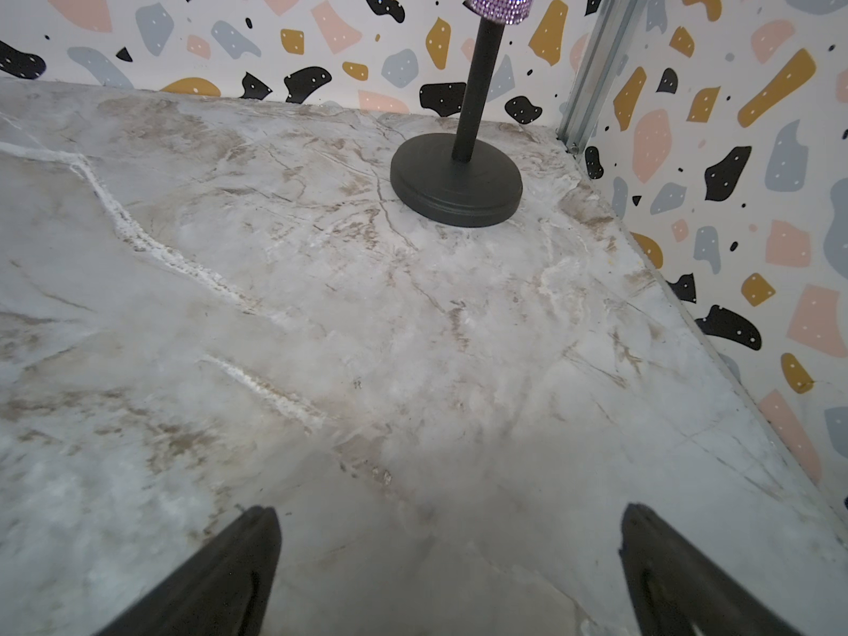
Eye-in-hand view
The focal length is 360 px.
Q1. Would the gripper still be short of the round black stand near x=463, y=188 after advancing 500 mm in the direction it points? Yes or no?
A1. No.

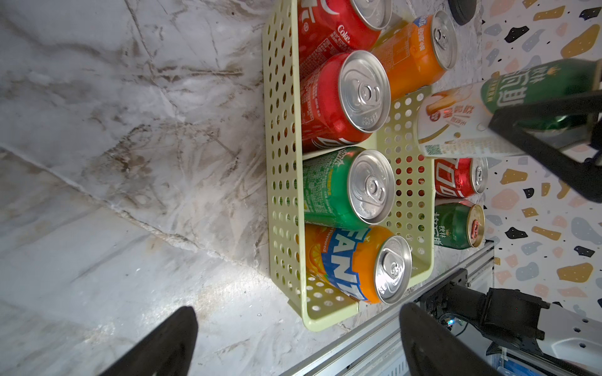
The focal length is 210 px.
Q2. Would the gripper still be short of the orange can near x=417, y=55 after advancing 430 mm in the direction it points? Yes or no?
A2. No.

